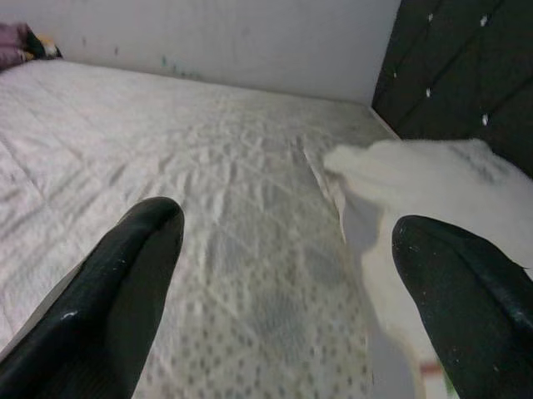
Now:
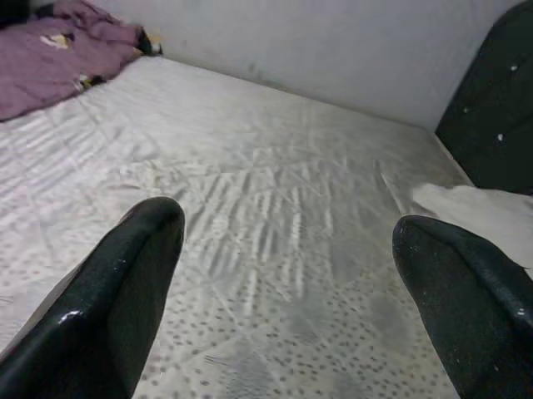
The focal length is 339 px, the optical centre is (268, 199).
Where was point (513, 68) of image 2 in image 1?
[429, 18]
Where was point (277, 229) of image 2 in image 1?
hidden
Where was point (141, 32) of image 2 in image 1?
[26, 33]
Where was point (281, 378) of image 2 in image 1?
out of view
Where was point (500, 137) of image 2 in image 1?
[427, 92]
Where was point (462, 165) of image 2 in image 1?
[398, 133]
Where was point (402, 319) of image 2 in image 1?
[297, 313]
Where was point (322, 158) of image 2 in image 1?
[230, 140]
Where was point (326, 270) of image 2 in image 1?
[199, 263]
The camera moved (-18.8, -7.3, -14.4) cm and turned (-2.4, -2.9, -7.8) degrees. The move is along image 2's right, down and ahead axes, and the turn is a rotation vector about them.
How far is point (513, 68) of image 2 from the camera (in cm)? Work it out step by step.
Match in image 1: (429, 18)
Lens distortion: small
Without the rotation = (429, 18) rotated by (2.4, 2.9, 7.8) degrees = (480, 20)
Disparity in y = 20 − 68 = -48 px
Pixels from centre = 20 − 199 = -179 px
Depth = (focal length × move down − pixels from centre × move ahead) / disparity = (339 × (-7.3) − (-179) × (-14.4)) / (-48) = (-2474.7 − 2577.6) / (-48) = -5052.3 / (-48) = 105.3 cm
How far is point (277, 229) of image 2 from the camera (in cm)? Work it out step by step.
Match in image 1: hidden, so can't triangulate
Depth by eye ≈ 68.4 cm
